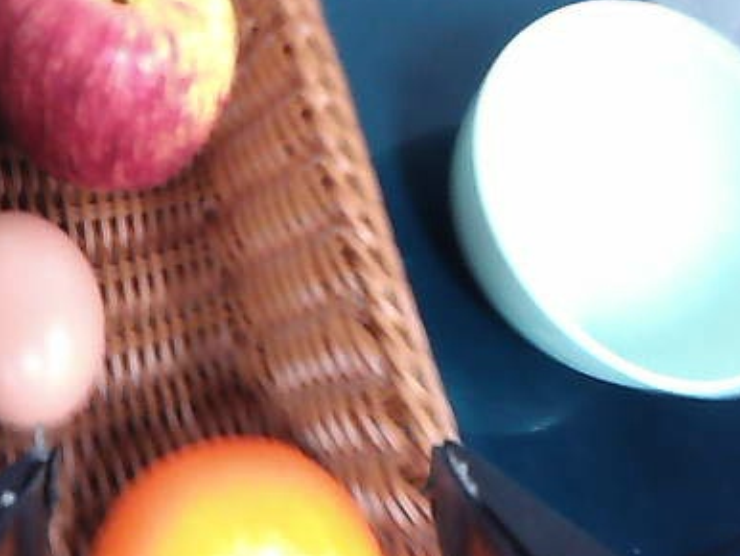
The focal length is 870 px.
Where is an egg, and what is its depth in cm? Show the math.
Location: (22, 309)
Opposite edges: (15, 211), (26, 427)
Apparent size = sqrt((26 - 15)^2 + (427 - 211)^2) = 216 px
Actual size: about 5.9 cm
Distance = focal length * actual size / apparent size = 870 * 5.9 / 216 = 23.8 cm
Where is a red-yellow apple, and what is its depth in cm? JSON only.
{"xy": [110, 50], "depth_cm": 22.2}
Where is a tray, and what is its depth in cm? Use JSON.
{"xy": [712, 493], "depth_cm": 33.1}
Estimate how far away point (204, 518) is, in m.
0.209
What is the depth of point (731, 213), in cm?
33.5
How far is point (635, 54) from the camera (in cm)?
32.7
